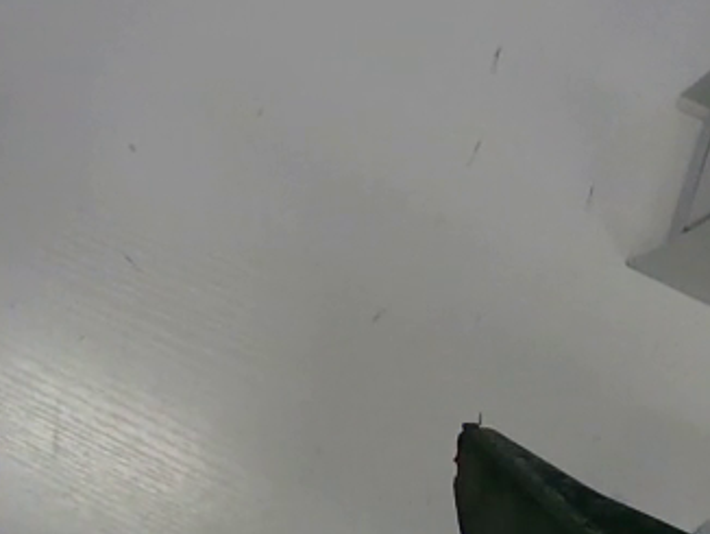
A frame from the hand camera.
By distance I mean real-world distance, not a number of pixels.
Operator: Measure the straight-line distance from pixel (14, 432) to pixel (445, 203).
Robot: Close to 0.231 meters.
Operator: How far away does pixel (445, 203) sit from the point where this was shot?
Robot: Approximately 0.435 meters.
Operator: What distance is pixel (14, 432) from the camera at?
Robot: 0.349 meters, roughly.
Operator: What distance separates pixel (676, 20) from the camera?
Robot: Close to 0.505 meters.
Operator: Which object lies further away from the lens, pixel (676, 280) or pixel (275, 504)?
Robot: Pixel (676, 280) is further away.
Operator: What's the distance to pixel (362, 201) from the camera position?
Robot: Roughly 0.424 meters.
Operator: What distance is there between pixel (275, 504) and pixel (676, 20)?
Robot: It's about 0.346 meters.
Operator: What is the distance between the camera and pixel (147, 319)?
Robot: It's 0.379 meters away.
